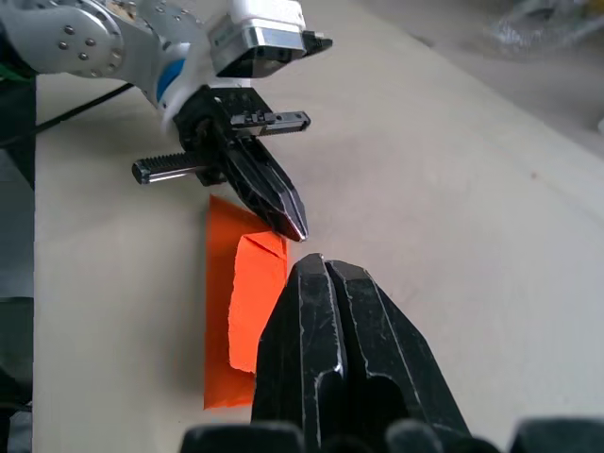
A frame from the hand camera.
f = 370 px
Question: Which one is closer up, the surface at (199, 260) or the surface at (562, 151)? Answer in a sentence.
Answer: For the surface at (199, 260) versus the surface at (562, 151), closer to the camera is the surface at (199, 260).

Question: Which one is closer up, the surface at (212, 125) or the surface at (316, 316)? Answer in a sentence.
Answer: For the surface at (212, 125) versus the surface at (316, 316), closer to the camera is the surface at (316, 316).

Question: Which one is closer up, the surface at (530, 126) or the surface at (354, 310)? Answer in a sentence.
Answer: For the surface at (530, 126) versus the surface at (354, 310), closer to the camera is the surface at (354, 310).

